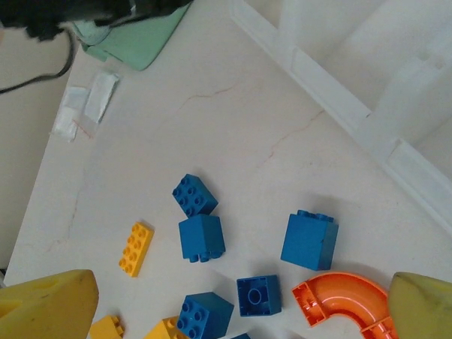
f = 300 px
- Distance from the end of the fingers to the yellow plate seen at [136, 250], please. I need it in mm.
- approximately 312 mm
- By how much should the gripper move forward to bring its tips level with the orange arch? I need it in mm.
- approximately 88 mm
- Calculate the tool-frame translation, excluding approach, that aligns the gripper with the orange arch. I need it in mm.
- 79 mm to the right and 111 mm down
